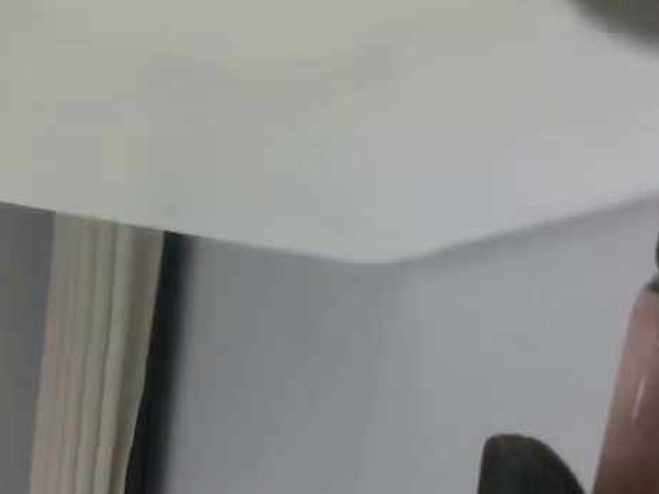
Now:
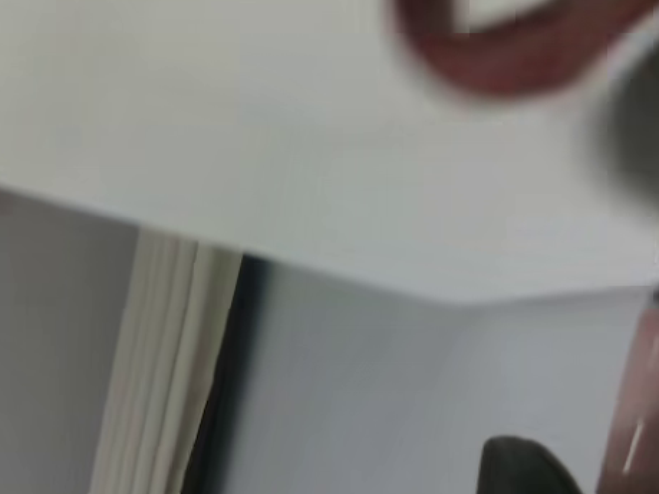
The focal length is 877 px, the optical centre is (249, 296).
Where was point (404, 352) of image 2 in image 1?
[334, 317]
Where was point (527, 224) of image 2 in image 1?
[447, 169]
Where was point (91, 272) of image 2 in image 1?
[5, 278]
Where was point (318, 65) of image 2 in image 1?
[239, 16]
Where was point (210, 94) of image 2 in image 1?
[131, 58]
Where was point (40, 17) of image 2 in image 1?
out of view
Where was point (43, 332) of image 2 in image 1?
out of view
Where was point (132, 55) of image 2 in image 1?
[49, 21]
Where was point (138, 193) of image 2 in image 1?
[59, 176]
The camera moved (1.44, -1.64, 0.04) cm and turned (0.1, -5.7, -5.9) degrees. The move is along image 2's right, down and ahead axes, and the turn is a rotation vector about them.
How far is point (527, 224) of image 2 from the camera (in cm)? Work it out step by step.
Match in image 1: (447, 169)
Lens distortion: small
Without the rotation = (447, 169) rotated by (-0.1, 5.7, 5.9) degrees = (553, 193)
Parallax in y = 193 - 224 = -31 px
Pixels from centre = 193 - 296 = -103 px
Depth = (focal length * move down - pixels from centre * move ahead) / parallax = (877 * (-1.64) - (-103) * 0.04) / (-31) = (-1438.28 - (-4.12)) / (-31) = -1434.16 / (-31) = 46.3 cm
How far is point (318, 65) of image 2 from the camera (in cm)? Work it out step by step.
Match in image 1: (239, 16)
Lens distortion: small
Without the rotation = (239, 16) rotated by (-0.1, 5.7, 5.9) degrees = (355, 21)
Parallax in y = 21 - 65 = -44 px
Pixels from centre = 21 - 296 = -275 px
Depth = (focal length * move down - pixels from centre * move ahead) / parallax = (877 * (-1.64) - (-275) * 0.04) / (-44) = (-1438.28 - (-11)) / (-44) = -1427.28 / (-44) = 32.4 cm
